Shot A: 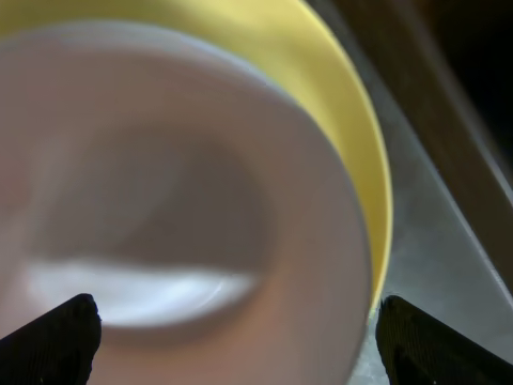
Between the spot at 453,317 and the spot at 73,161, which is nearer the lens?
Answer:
spot at 73,161
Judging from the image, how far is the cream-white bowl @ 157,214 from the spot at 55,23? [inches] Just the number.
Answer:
3.0
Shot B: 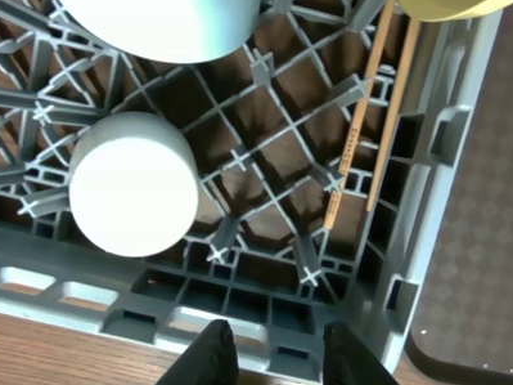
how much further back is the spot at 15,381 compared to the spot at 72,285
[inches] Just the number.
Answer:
3.3
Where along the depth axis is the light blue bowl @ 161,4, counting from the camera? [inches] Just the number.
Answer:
7.8
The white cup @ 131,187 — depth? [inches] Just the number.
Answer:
7.5
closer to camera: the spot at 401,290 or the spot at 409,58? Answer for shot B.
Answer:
spot at 401,290
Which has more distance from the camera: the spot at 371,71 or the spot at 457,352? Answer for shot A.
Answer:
spot at 371,71
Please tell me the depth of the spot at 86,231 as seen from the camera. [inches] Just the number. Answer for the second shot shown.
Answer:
7.6
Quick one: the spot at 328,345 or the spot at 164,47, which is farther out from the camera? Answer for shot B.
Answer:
spot at 164,47
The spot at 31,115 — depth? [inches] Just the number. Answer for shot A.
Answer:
4.7
